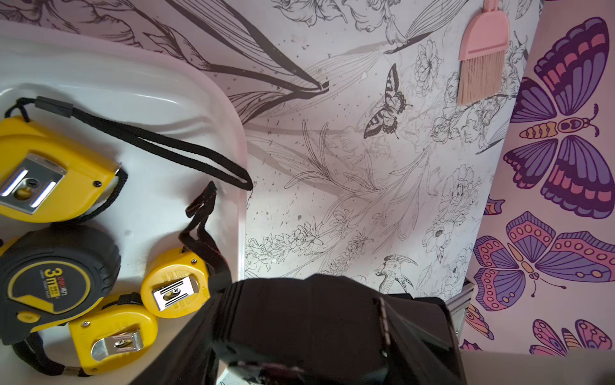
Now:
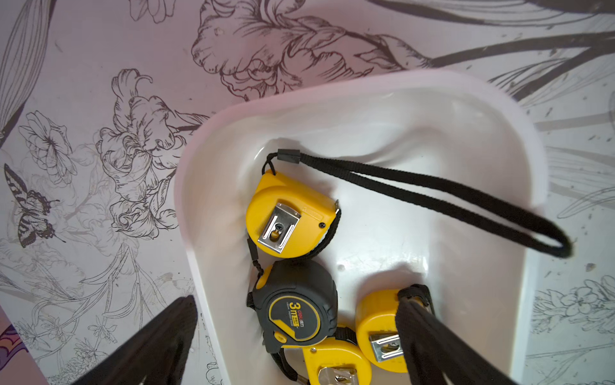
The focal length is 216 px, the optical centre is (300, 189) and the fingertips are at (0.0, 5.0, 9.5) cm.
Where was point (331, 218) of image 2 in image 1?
[110, 177]
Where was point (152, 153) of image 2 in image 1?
out of view
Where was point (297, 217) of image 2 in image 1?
[61, 173]
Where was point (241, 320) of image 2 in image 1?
out of view
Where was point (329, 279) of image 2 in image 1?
[109, 242]
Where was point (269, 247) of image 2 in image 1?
[14, 207]
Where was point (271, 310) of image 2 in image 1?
[12, 286]
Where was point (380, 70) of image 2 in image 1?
[169, 56]
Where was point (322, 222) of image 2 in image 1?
[97, 181]
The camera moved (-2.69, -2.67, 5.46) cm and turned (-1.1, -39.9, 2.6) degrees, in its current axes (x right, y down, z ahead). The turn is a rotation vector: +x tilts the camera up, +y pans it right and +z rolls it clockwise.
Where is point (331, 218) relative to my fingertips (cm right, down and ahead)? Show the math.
Same point in image 1: (110, 177)
Lens distortion: small
With the camera's turn undone = (110, 177) rotated by (1.1, 39.9, -2.6) degrees = (294, 180)
Parallax in y = 180 - 218 = -38 px
Pixels from centre = 180 - 189 = -9 px
Depth = (focal length * move down - pixels from centre * move ahead) / parallax = (216 * (-2.67) - (-9) * 5.46) / (-38) = (-576.72 - (-49.14)) / (-38) = -527.58 / (-38) = 13.9 cm
Right of the camera: about 2.0 cm
Down from the camera: about 1.7 cm
Offset = (right, down, depth) - fingertips = (2.0, 1.7, 13.9) - (0.0, 5.0, 9.5) = (2.0, -3.3, 4.4) cm
Would closing now pinch that exact spot? no
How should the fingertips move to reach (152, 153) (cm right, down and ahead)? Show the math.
Same point in image 1: out of view, so can't triangulate
Depth: about 18.1 cm
Right of the camera: about -12.4 cm
Down from the camera: about -2.8 cm
Offset = (right, down, depth) - fingertips = (-12.4, -2.8, 18.1) - (0.0, 5.0, 9.5) = (-12.4, -7.8, 8.6) cm
Would closing now pinch that exact spot? no
